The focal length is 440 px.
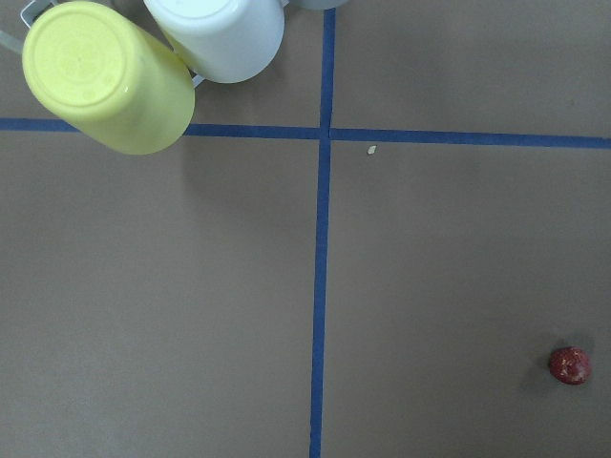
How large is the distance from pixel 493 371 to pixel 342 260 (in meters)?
0.16

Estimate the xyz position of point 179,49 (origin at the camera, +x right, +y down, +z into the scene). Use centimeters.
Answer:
(-7.0, -10.1, 24.7)

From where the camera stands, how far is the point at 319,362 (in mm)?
379

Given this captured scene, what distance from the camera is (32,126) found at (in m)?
0.36

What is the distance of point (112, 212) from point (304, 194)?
0.16 m

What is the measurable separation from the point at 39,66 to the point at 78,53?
0.063 feet

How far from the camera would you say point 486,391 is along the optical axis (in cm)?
38.3

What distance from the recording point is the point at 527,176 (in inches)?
14.57

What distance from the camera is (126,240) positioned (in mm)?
370

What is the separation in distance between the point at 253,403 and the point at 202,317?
3.38 inches

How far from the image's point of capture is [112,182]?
1.204ft

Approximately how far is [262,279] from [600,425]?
32.3cm

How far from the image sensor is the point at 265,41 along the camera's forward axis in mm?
260

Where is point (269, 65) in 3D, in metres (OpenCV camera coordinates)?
(-0.030, -0.135, 0.361)

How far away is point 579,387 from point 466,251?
0.515 ft

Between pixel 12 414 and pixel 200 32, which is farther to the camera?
pixel 12 414

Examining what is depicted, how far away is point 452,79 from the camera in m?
0.36

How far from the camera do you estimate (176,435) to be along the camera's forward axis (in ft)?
1.25

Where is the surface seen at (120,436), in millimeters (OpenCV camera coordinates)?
(-159, 177, 382)

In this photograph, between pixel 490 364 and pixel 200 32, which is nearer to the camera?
pixel 200 32

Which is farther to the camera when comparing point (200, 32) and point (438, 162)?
point (438, 162)
